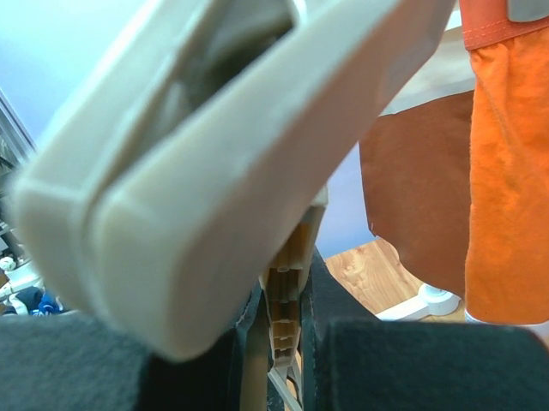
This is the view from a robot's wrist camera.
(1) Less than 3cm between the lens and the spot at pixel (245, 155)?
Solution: No
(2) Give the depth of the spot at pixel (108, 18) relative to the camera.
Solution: 67.1cm
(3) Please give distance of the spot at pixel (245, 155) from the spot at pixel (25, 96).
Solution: 83.3cm
